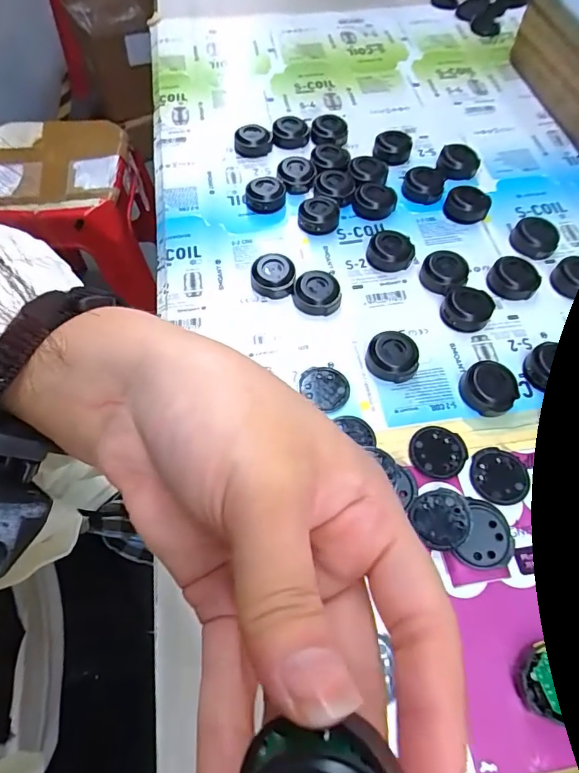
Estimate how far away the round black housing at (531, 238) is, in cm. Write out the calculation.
Edge pixels: (509, 238), (559, 238)
Physical size: about 3.5 cm
Size in pixels = 559 - 509 = 50 px
Focal length: about 460 px
Distance = focal length * physical size / size in pixels = 460 * 3.5 / 50 = 32.2 cm
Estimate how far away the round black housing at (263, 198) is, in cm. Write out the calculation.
Edge pixels: (244, 195), (286, 195)
Physical size: about 3.1 cm
Size in pixels = 286 - 244 = 42 px
Distance = focal length * physical size / size in pixels = 460 * 3.1 / 42 = 34.0 cm
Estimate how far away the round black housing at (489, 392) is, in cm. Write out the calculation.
Edge pixels: (458, 390), (518, 390)
Physical size: about 3.4 cm
Size in pixels = 518 - 458 = 60 px
Distance = focal length * physical size / size in pixels = 460 * 3.4 / 60 = 26.1 cm
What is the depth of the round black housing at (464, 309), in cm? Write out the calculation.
Edge pixels: (439, 308), (495, 308)
Physical size: about 3.5 cm
Size in pixels = 495 - 439 = 56 px
Distance = focal length * physical size / size in pixels = 460 * 3.5 / 56 = 28.8 cm
